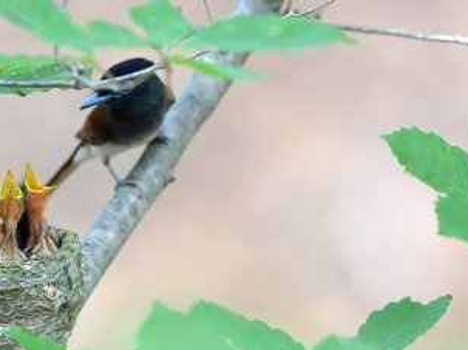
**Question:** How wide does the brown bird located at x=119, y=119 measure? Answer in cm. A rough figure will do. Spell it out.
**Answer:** four centimetres

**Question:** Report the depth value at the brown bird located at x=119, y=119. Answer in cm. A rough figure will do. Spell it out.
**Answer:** one hundred twelve centimetres

